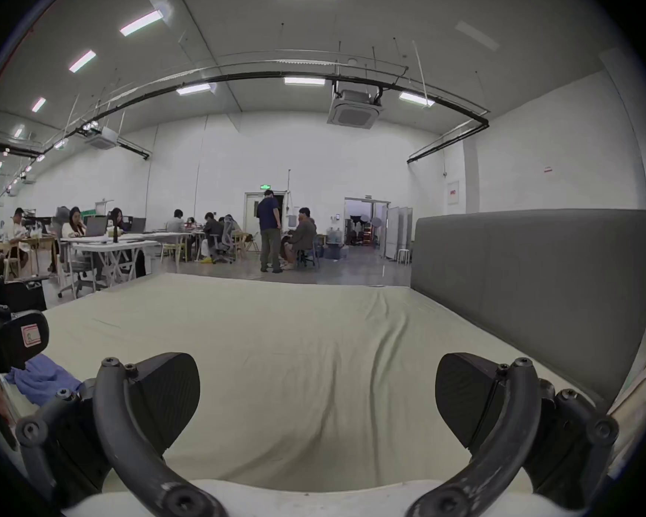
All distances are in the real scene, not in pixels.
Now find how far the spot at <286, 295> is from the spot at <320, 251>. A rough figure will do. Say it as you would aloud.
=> five hundred thirty-nine centimetres
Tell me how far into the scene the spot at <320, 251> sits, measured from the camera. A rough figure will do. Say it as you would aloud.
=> six hundred fifty-five centimetres
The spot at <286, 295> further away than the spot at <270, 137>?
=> no
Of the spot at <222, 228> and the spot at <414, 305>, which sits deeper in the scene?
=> the spot at <222, 228>
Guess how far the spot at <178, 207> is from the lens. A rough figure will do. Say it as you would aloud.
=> six hundred forty-nine centimetres
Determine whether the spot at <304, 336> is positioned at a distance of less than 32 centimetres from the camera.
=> no
